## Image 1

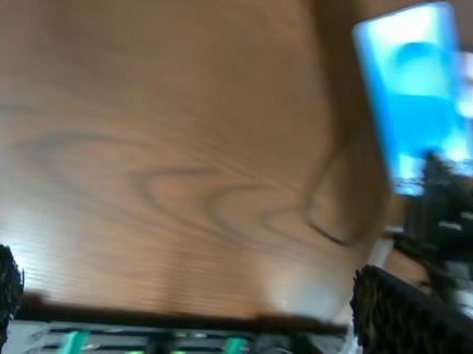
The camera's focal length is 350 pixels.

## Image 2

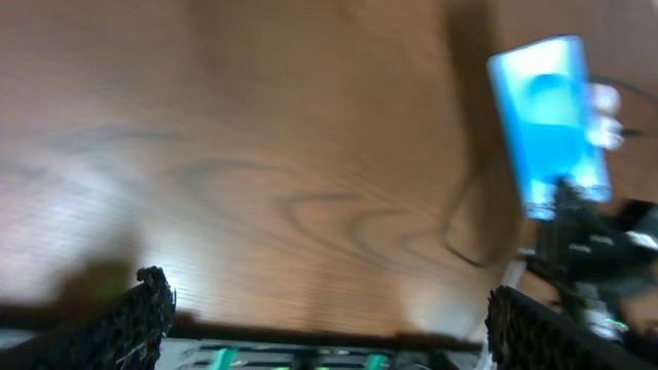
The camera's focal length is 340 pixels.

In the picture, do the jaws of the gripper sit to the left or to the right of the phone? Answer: left
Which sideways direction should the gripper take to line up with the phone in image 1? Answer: right
